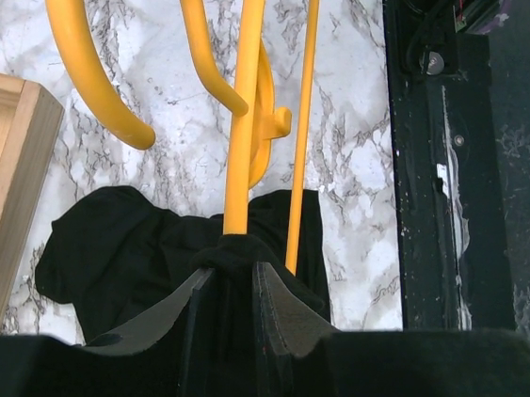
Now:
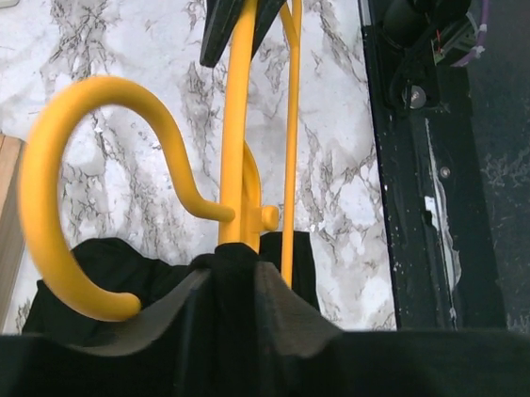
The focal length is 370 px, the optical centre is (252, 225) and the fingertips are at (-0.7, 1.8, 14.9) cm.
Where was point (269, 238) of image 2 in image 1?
[278, 195]
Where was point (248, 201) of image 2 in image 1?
[261, 110]
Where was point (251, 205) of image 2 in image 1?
[264, 113]
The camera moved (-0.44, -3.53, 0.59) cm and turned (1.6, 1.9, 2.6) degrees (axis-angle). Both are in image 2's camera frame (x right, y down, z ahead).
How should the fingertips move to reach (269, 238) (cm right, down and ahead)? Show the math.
Match in image 1: (278, 195)
Lens distortion: small
With the camera's turn undone = (278, 195) rotated by (-1.6, -1.9, -2.6) degrees = (265, 205)
Parallax in y = 205 - 238 = -33 px
Pixels from centre = 205 - 225 = -20 px
Depth = (focal length * move down - pixels from centre * move ahead) / parallax = (370 * (-3.53) - (-20) * 0.59) / (-33) = (-1306.1 - (-11.8)) / (-33) = -1294.3 / (-33) = 39.2 cm
Right of the camera = (x - centre x) * depth / focal length = (269 - 252) * 39.2 / 370 = 1.8 cm
Down from the camera = (y - centre y) * depth / focal length = (238 - 225) * 39.2 / 370 = 1.4 cm
From the fingertips = (right, down, depth) - fingertips = (1.8, 1.4, 39.2) - (-0.7, 1.8, 14.9) = (2.5, -0.4, 24.3) cm
Between the fingers? no
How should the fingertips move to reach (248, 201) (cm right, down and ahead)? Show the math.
Match in image 1: (261, 110)
Lens distortion: small
With the camera's turn undone = (261, 110) rotated by (-1.6, -1.9, -2.6) degrees = (244, 121)
Parallax in y = 121 - 201 = -80 px
Pixels from centre = 121 - 225 = -104 px
Depth = (focal length * move down - pixels from centre * move ahead) / parallax = (370 * (-3.53) - (-104) * 0.59) / (-80) = (-1306.1 - (-61.36)) / (-80) = -1244.74 / (-80) = 15.6 cm
Right of the camera = (x - centre x) * depth / focal length = (248 - 252) * 15.6 / 370 = -0.2 cm
Down from the camera = (y - centre y) * depth / focal length = (201 - 225) * 15.6 / 370 = -1.0 cm
From the fingertips = (right, down, depth) - fingertips = (-0.2, -1.0, 15.6) - (-0.7, 1.8, 14.9) = (0.5, -2.8, 0.7) cm
Between the fingers? no
